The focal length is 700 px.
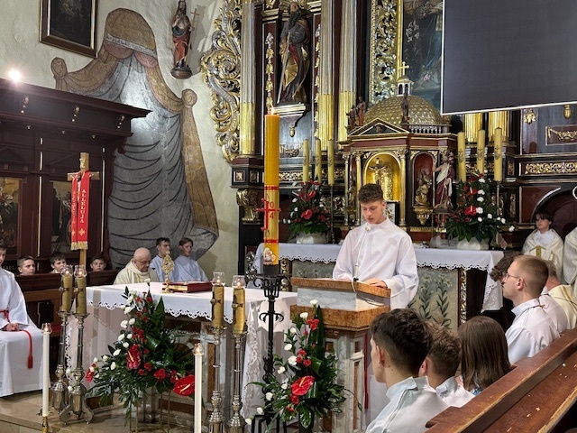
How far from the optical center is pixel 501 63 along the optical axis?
3299 millimetres

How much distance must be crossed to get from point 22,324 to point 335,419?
13.2 feet

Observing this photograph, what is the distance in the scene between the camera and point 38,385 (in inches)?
273

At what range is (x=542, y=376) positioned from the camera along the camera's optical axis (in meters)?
2.77

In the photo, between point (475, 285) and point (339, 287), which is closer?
point (339, 287)

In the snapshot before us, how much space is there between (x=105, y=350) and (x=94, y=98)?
14.1 feet

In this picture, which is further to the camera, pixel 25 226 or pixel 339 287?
pixel 25 226

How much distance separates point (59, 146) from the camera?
9227 millimetres

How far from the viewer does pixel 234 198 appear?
38.6 ft

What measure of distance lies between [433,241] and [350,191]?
146 cm

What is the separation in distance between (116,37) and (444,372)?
342 inches

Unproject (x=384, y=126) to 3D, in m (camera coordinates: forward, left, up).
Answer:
(9.34, -1.29, 1.20)

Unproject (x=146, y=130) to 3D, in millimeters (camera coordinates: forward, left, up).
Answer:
(10898, 2224, 1348)

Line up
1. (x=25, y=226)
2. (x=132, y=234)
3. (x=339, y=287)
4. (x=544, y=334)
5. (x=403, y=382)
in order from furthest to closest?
(x=132, y=234), (x=25, y=226), (x=339, y=287), (x=544, y=334), (x=403, y=382)

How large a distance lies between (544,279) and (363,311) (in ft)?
3.95

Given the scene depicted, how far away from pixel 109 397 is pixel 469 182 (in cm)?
512

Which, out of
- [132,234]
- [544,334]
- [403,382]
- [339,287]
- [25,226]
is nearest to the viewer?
[403,382]

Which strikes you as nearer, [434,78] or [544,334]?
[544,334]

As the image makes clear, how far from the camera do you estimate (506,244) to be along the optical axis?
8.80 metres

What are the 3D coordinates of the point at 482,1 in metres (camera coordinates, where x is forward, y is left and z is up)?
(3.42, -0.95, 1.06)

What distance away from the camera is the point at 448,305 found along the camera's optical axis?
8.43 meters

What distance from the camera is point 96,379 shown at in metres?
5.35

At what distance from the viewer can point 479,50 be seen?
340 cm
